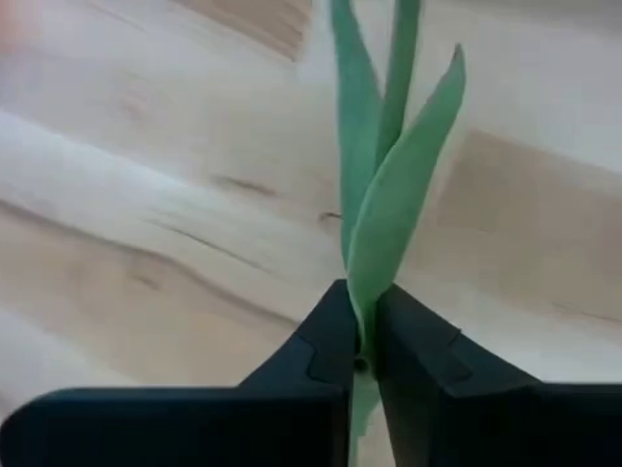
| the point at (139, 249) distance from lens | 18 centimetres |
| the point at (363, 29)-the point at (175, 51) closer to camera | The point at (363, 29) |
| depth at the point at (227, 49) | 15 centimetres |
